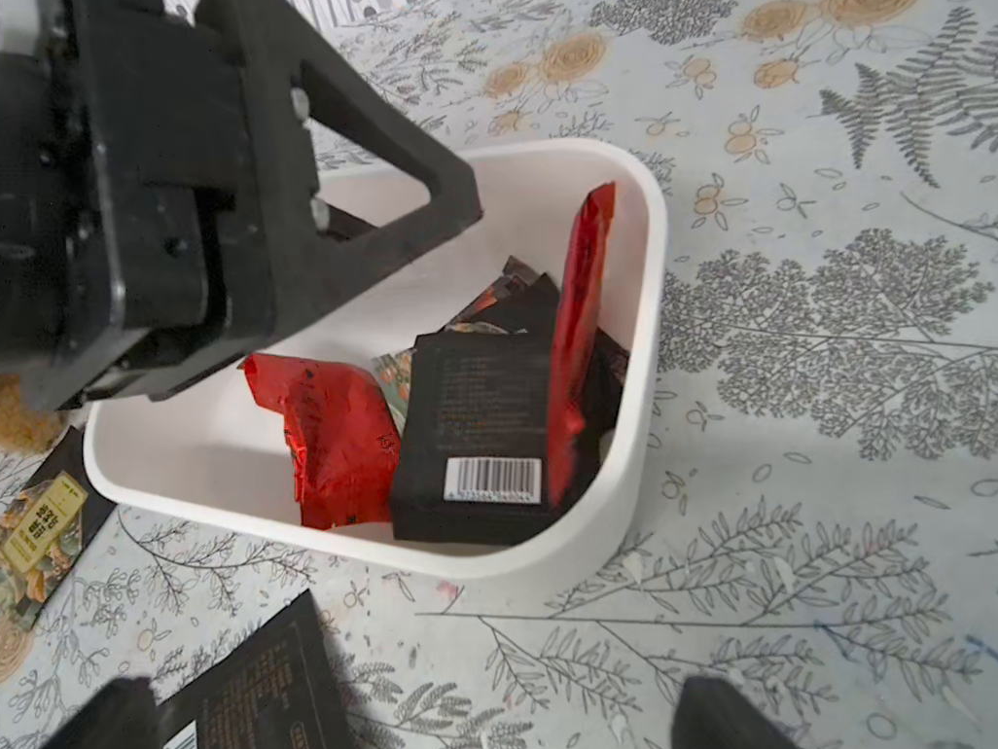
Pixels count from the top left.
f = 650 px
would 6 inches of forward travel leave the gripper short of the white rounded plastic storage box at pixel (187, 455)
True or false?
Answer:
True.
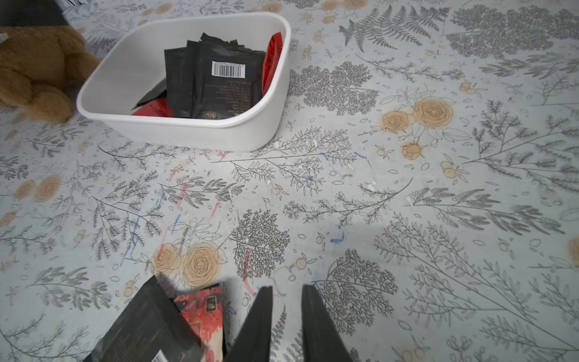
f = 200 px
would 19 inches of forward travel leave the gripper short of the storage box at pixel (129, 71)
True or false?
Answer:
False.
